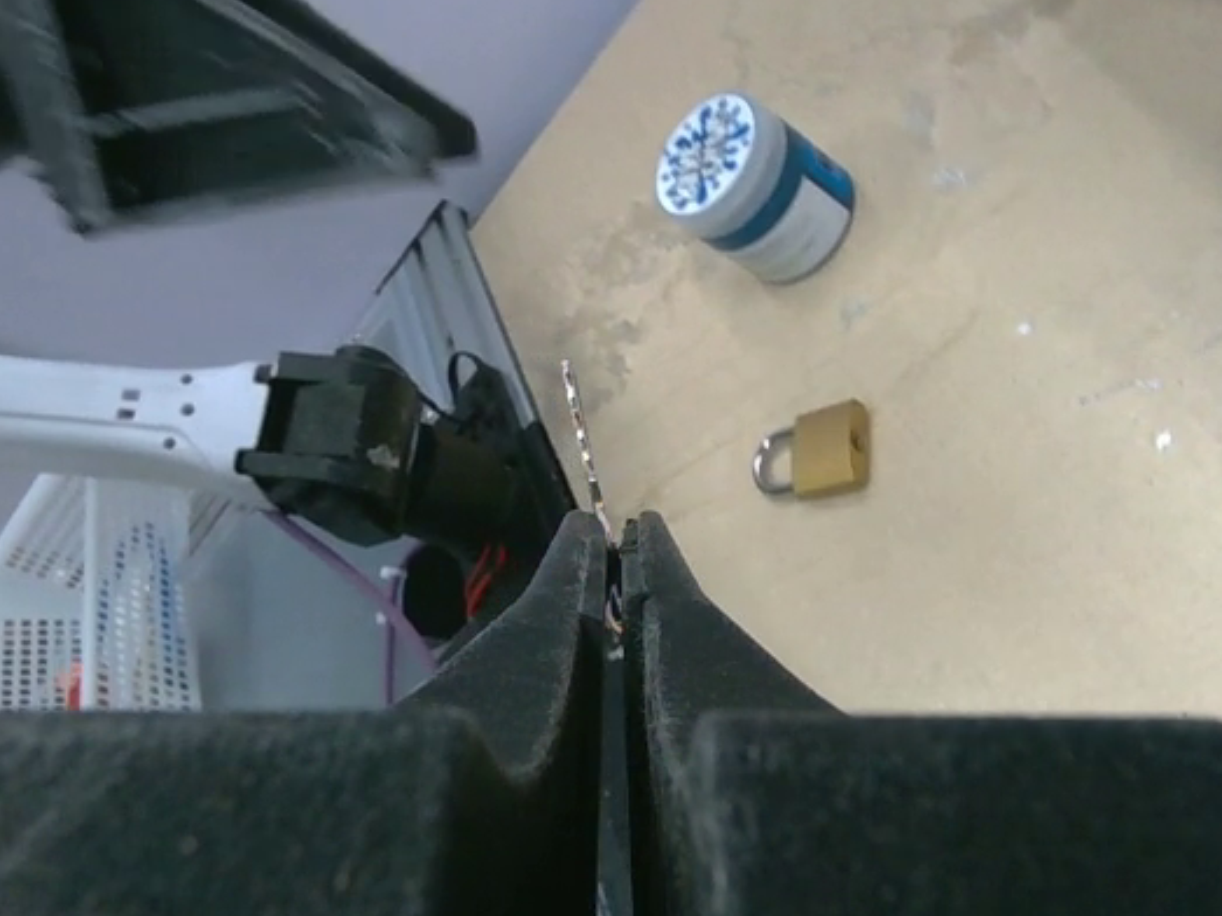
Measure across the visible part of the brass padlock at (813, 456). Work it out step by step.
Real span ≈ 3.7 cm
Edge pixels: (804, 415), (822, 497)
Span in the image = √((822 - 804)² + (497 - 415)²) = 84 px
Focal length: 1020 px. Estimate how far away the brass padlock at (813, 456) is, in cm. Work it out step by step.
Depth = focal length · real span / span in the image = 1020 · 3.7 / 84 = 44.9 cm
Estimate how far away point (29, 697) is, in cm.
90.8
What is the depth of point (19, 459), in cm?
49.7
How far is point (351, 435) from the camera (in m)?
0.486
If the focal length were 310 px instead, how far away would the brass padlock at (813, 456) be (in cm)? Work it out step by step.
Depth = focal length · real span / span in the image = 310 · 3.7 / 84 = 13.7 cm
